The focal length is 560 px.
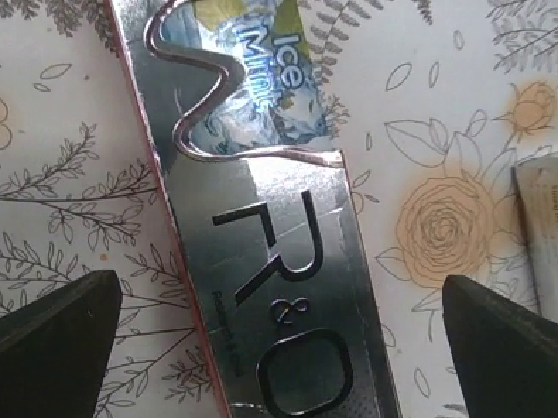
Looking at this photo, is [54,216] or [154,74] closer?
[154,74]

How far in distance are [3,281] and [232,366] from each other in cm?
7.6

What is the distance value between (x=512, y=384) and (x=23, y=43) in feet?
0.50

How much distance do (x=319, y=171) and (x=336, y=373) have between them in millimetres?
55

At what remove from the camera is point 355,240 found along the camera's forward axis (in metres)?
0.15

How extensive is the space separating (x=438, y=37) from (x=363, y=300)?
0.10 m

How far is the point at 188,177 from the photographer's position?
13.4 centimetres

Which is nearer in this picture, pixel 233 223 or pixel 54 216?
pixel 233 223

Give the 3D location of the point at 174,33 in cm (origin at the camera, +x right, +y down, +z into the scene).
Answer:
(-2.4, -4.1, 13.0)

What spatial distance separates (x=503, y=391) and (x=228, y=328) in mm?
66

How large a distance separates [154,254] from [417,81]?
0.11m

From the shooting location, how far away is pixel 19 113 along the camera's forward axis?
0.16 m

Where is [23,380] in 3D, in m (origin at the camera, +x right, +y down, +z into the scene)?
(-0.045, 0.030, 0.097)

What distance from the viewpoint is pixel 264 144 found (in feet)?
0.45

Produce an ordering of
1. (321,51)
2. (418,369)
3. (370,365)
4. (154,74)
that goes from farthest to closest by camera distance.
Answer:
1. (418,369)
2. (321,51)
3. (370,365)
4. (154,74)

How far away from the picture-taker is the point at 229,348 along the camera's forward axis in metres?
0.14

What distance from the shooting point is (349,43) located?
0.18 metres

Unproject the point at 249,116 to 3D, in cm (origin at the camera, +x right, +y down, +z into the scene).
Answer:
(-0.7, -2.3, 13.6)

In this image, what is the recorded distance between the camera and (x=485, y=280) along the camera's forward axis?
0.20m

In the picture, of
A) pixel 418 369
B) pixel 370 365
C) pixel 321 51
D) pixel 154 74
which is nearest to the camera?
pixel 154 74

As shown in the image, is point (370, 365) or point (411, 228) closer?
point (370, 365)

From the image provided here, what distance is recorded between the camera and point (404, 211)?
0.636 ft

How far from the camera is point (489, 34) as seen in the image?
0.642 feet
